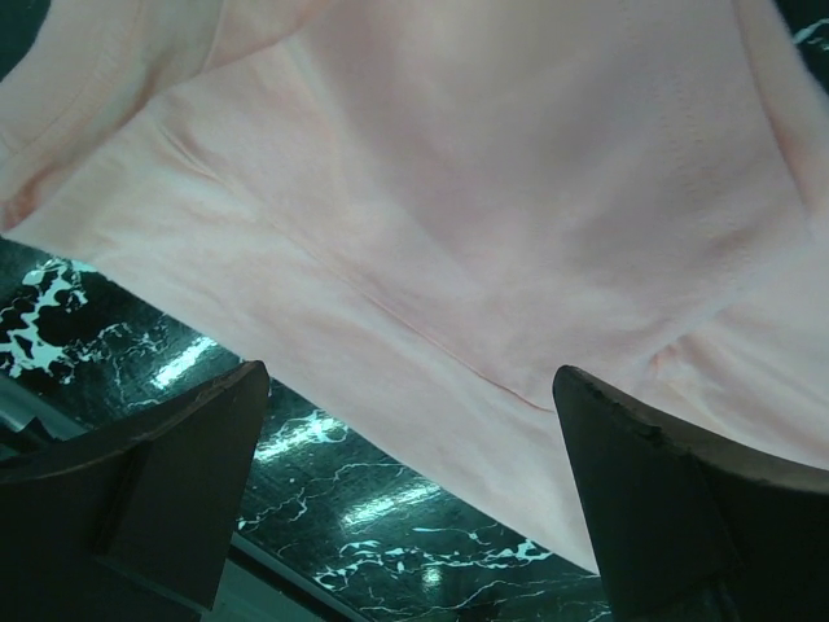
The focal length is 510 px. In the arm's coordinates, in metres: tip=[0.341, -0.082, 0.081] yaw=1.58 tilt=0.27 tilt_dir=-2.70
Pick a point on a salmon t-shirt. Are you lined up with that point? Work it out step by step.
Salmon t-shirt: at (421, 206)
Going straight down, the gripper lands at: (431, 265)
Gap right in the picture ~ -0.005 m
Gap up in the picture ~ 0.025 m
Picture right, in the arm's axes = (cos(yaw), sin(yaw)) = (cos(1.58), sin(1.58)) = (-0.009, 1.000)
Picture up, in the arm's axes = (-sin(yaw), cos(yaw)) = (-1.000, -0.009)
Move = gap right * picture right + gap up * picture up = -0.005 * (-0.009, 1.000) + 0.025 * (-1.000, -0.009) = (-0.025, -0.005) m
Target = tip + move = (0.341, -0.082) + (-0.025, -0.005) = (0.316, -0.087) m
Distance to move = sqrt((-0.025)**2 + (-0.005)**2) = 0.025 m
Lined up (within 0.02 m)? 0.025 >= 0.02, so no
